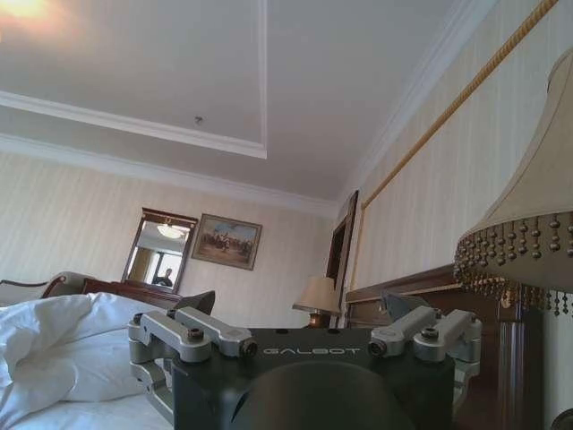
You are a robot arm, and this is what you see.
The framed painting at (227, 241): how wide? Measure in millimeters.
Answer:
771 mm
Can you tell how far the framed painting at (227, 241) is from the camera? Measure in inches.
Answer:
174.7 in
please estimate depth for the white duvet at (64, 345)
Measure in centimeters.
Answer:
104.5 cm
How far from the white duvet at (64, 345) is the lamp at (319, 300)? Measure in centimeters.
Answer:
214.7 cm
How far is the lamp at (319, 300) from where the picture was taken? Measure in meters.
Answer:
2.940 m
